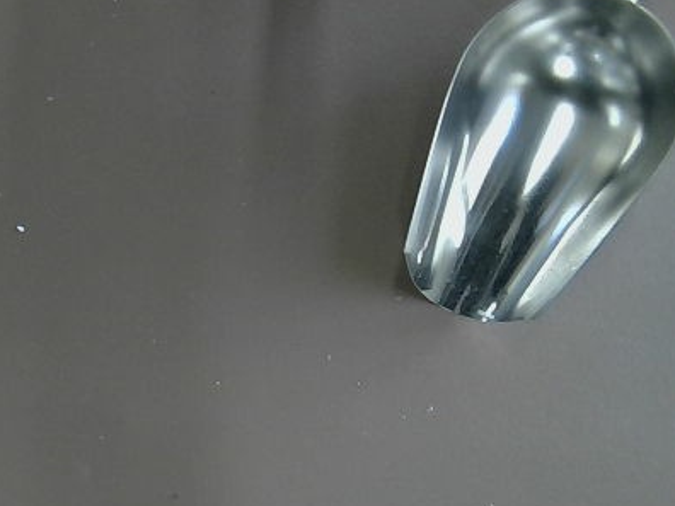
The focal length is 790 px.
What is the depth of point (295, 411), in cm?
37.4
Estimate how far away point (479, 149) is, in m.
0.346
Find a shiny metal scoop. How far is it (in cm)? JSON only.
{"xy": [563, 106], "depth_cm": 34.7}
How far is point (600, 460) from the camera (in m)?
0.372
